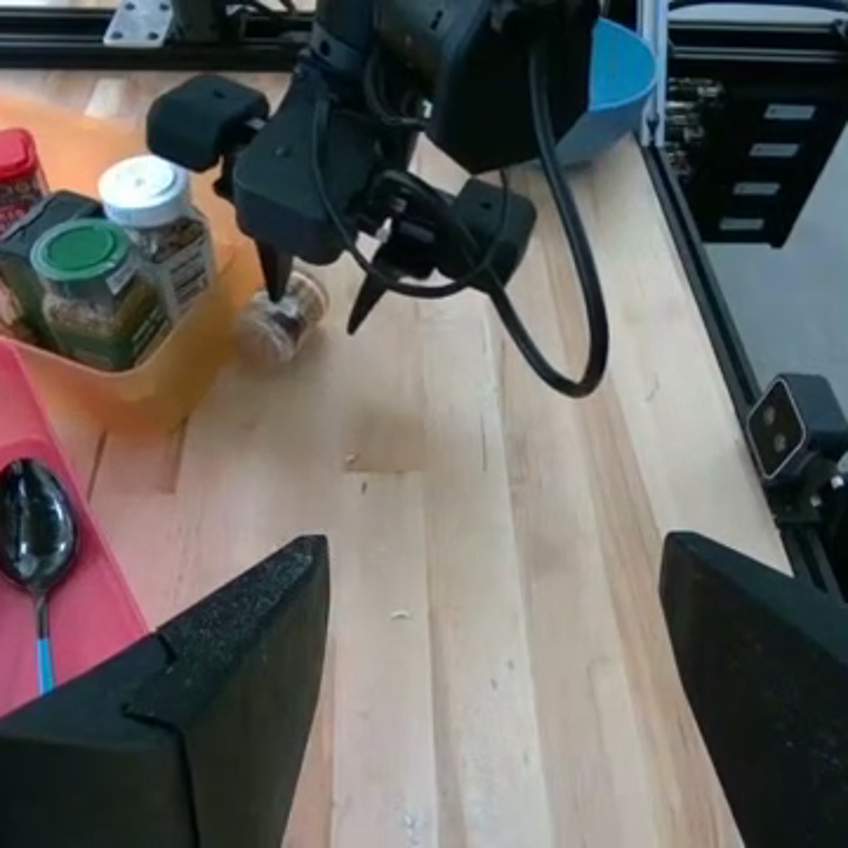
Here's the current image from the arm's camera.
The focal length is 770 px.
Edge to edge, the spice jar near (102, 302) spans 5.4 centimeters.
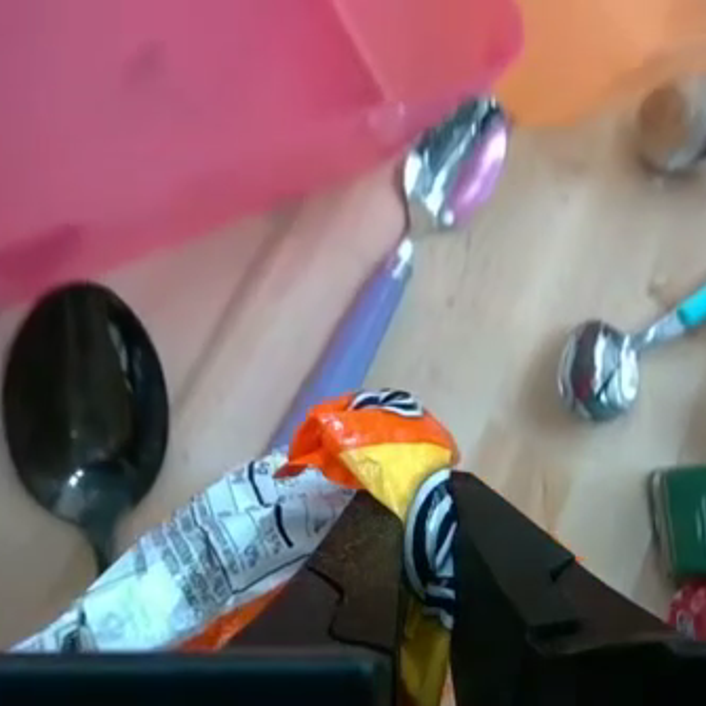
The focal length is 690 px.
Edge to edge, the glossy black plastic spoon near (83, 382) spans 4.4 centimeters.
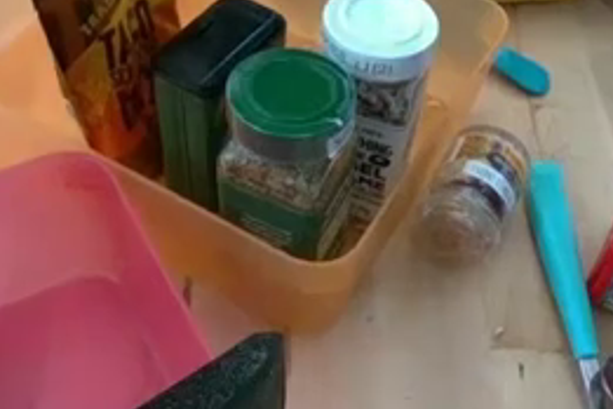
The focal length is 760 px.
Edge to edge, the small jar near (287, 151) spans 4.5 centimeters.
